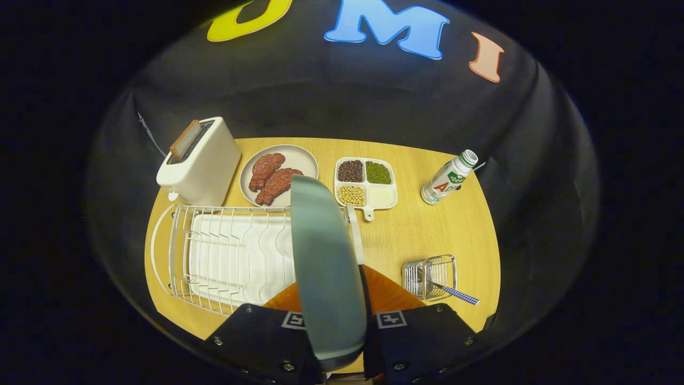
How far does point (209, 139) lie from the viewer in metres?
0.264

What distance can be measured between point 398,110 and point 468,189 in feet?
1.293

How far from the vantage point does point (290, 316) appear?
0.204ft

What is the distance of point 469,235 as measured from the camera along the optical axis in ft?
1.328

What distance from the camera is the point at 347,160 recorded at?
0.464 meters

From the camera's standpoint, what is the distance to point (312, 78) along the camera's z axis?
0.382 meters

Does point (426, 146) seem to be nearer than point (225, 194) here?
No

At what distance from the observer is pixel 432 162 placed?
53.6 centimetres

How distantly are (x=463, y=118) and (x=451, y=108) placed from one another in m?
0.087

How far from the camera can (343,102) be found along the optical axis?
1.580 feet

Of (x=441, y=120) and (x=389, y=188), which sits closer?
(x=389, y=188)

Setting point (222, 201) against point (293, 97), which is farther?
point (293, 97)

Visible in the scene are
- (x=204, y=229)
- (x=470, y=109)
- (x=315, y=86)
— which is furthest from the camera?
(x=470, y=109)

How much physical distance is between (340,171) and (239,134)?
17.58 inches

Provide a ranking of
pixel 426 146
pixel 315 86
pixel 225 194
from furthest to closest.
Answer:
pixel 426 146, pixel 315 86, pixel 225 194

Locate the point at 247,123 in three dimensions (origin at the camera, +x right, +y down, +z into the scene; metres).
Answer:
(-0.354, -0.309, 0.494)

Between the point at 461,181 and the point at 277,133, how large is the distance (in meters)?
0.611

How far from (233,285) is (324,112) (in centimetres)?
61.0

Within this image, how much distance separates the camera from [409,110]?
1.664 feet

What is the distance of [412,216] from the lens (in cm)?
42.0

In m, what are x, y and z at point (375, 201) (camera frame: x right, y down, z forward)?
(0.068, 0.005, 0.411)

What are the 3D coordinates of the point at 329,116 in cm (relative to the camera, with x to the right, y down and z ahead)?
(-5.9, -32.2, 52.8)

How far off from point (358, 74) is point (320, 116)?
214 millimetres
